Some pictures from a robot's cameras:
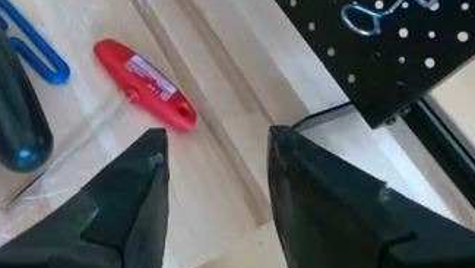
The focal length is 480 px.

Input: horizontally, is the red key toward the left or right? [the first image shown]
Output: left
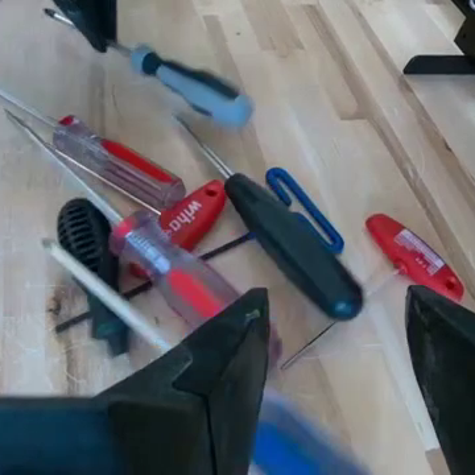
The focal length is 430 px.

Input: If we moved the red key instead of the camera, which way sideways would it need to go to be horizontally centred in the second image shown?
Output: left
